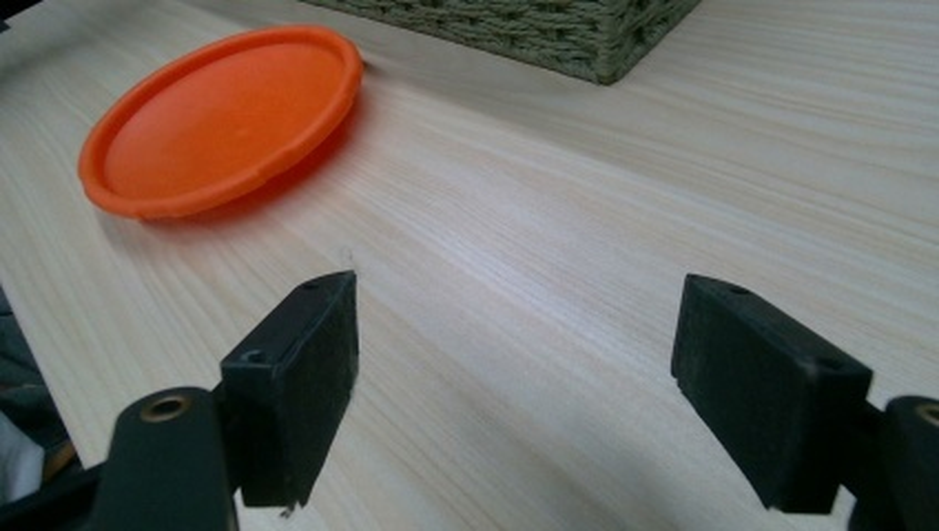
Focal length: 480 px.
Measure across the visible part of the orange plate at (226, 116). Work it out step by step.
Physical size ≈ 14.7 cm
Edges: (86, 196), (357, 49)
Size in pixels = √((357 - 86)² + (196 - 49)²) = 308 px
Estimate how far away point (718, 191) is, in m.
0.174
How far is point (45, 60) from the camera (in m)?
0.407
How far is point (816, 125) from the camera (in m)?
0.182
